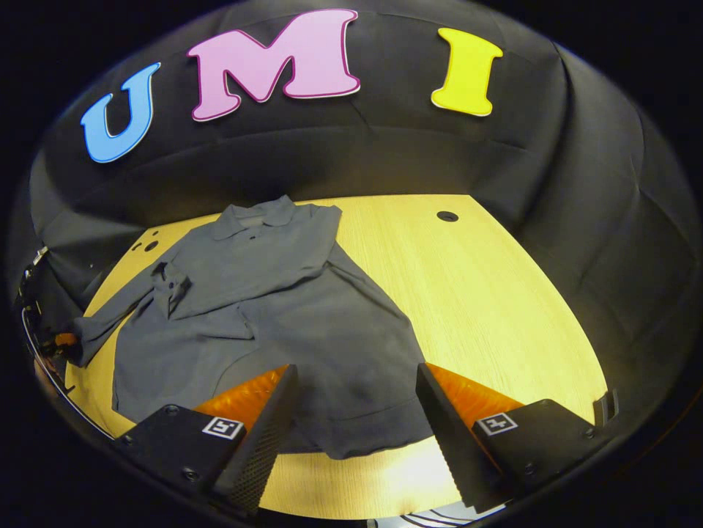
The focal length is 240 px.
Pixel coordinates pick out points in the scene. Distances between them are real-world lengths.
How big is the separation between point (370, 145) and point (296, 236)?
0.284 metres

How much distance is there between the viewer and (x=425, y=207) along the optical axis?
55.8 centimetres

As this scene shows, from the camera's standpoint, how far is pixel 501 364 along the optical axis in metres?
0.230

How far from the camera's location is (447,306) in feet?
1.044

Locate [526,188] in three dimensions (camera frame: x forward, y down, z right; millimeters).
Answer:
(539, -268, 534)

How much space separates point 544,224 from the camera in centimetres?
51.2

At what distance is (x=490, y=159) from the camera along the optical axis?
19.33 inches

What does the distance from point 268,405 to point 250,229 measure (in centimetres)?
50.3

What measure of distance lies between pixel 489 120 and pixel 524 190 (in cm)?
29.3

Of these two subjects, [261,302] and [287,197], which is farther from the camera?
[287,197]

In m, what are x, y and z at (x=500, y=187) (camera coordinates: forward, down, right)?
(0.572, -0.265, 0.448)

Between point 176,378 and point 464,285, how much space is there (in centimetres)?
46.3

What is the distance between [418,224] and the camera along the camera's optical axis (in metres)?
0.499

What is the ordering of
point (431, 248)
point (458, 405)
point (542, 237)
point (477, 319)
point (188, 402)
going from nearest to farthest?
1. point (458, 405)
2. point (188, 402)
3. point (477, 319)
4. point (431, 248)
5. point (542, 237)

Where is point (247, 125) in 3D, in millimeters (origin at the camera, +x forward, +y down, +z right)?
(375, -331, -217)

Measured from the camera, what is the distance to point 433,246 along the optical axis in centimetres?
43.2

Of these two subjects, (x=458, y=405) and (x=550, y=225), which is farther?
(x=550, y=225)

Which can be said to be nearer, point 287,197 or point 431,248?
point 431,248

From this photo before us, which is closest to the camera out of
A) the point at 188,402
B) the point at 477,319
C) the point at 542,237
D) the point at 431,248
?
the point at 188,402

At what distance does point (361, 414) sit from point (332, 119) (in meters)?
0.555

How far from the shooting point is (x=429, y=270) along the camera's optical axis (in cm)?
38.1

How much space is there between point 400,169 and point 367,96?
0.231 meters

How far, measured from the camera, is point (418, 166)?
1.722 feet
